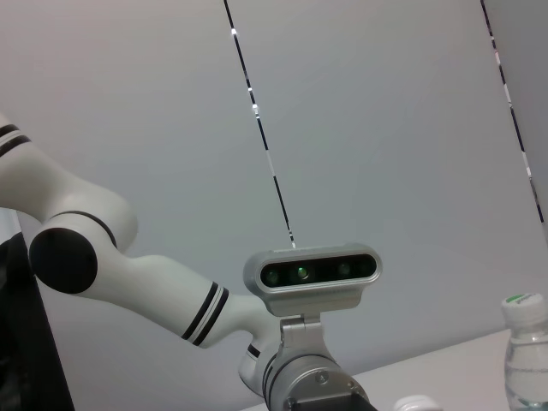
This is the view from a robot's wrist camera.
In three-dimensional space, how far apart are point 118,190 and point 186,75?
(1) 20 cm (2) 38 cm
(1)
60 cm — is point 483,247 closer than that to the camera?
(1) Yes (2) No
(2)
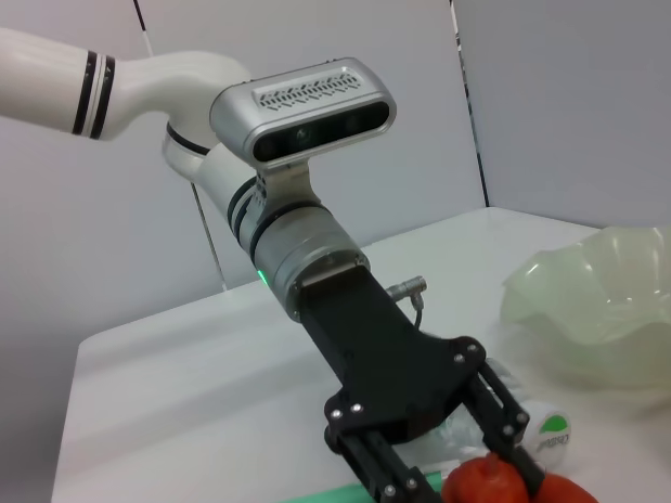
In three-dimensional space, how far apart are point 182,430 and point 233,426?
(1) 3 cm (2) 5 cm
(2)
57 cm — is point 105,227 closer than that to the camera?
(1) Yes (2) No
(2)
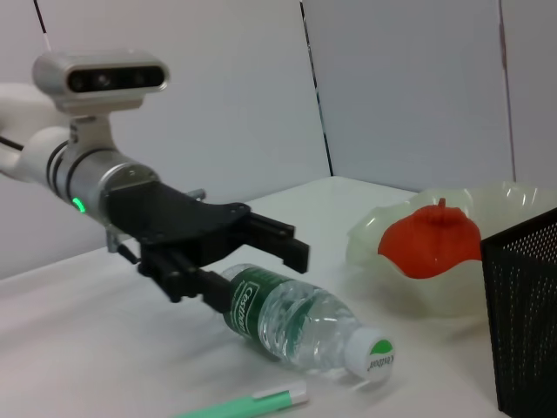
In three-dimensional space, how far apart are point 302,303 and point 506,70?
(1) 87 cm (2) 38 cm (3) 57 cm (4) 25 cm
(2)
20 cm — is point 302,303 closer than that to the camera?
(1) No (2) Yes
(1)
